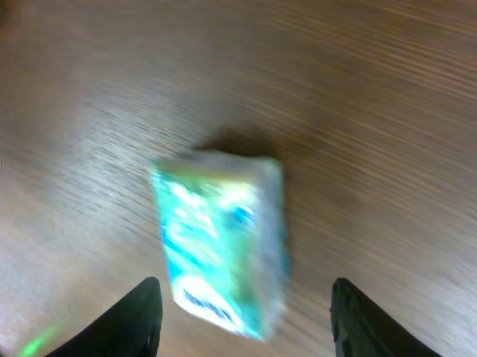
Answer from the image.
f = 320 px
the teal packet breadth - 5.1 cm
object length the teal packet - 7.3 cm
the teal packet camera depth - 11.1 cm
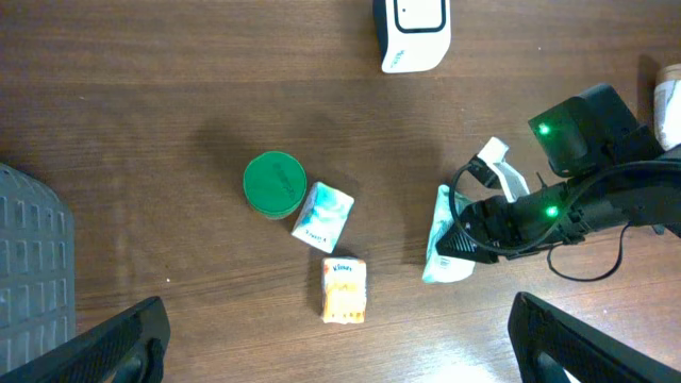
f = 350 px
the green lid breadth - 6.6 cm
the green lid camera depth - 36.3 cm
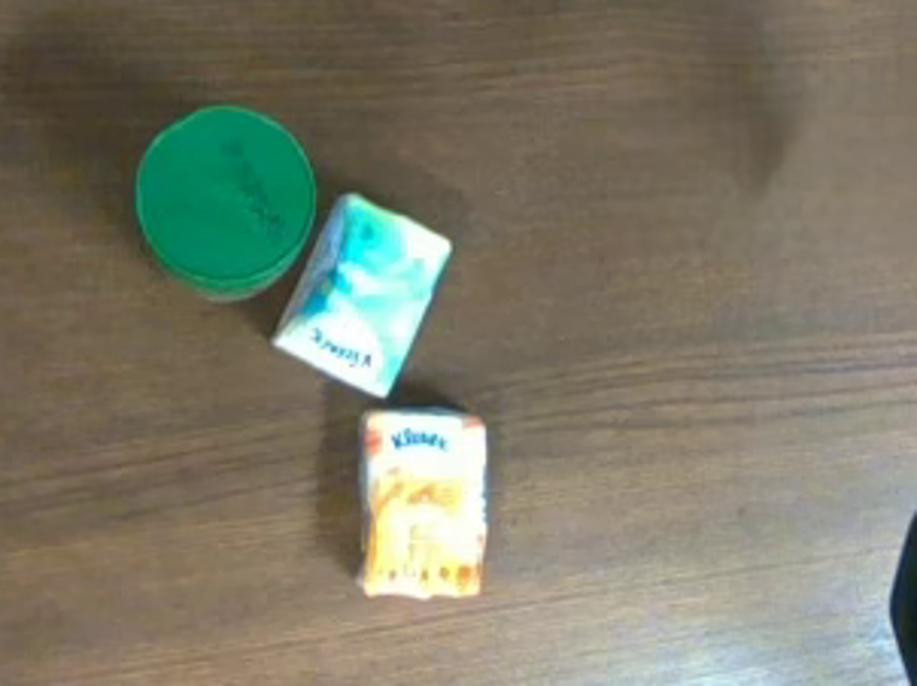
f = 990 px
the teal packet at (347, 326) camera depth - 41.5 cm
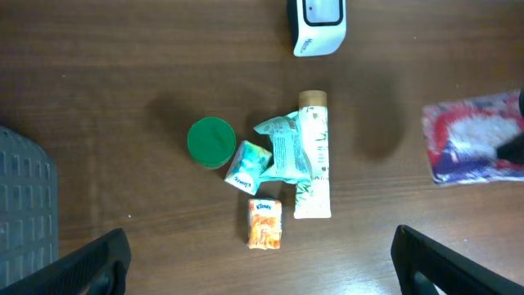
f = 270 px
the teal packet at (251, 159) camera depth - 41.9 cm
